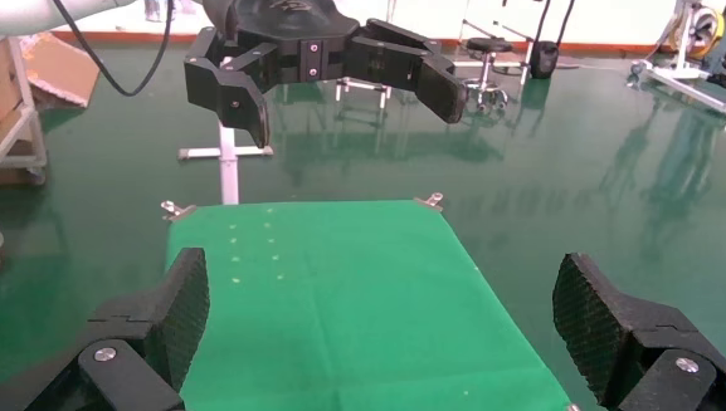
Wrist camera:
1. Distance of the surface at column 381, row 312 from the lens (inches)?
36 inches
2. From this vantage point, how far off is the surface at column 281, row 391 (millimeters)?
776 millimeters
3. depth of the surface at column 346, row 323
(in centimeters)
90 centimeters
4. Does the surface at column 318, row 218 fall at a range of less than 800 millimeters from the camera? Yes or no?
No
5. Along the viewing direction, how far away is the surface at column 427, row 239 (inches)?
44 inches
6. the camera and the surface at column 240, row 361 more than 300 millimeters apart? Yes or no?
Yes
